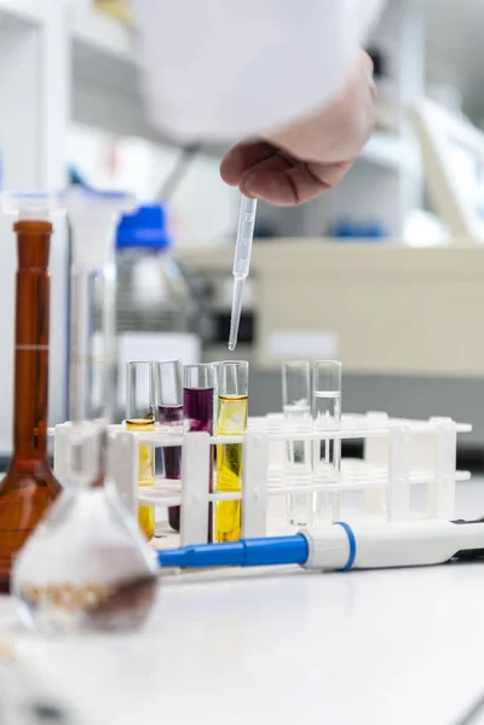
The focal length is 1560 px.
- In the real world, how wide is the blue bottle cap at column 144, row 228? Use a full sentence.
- For the blue bottle cap at column 144, row 228, the width is 4.9 centimetres.
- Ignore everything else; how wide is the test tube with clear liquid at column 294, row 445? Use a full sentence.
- The breadth of the test tube with clear liquid at column 294, row 445 is about 1.4 centimetres.
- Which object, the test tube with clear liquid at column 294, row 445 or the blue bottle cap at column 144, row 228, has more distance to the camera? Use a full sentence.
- In this photo, of the test tube with clear liquid at column 294, row 445 and the blue bottle cap at column 144, row 228, the more distant one is the blue bottle cap.
